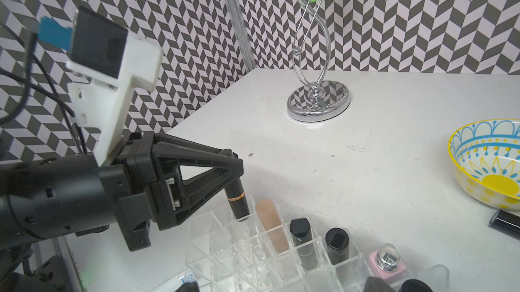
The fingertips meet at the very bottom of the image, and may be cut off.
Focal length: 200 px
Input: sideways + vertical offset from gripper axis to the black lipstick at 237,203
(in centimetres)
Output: 4.2 centimetres left, 3.9 centimetres down
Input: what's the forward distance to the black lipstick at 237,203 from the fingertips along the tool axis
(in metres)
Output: approx. 0.123 metres
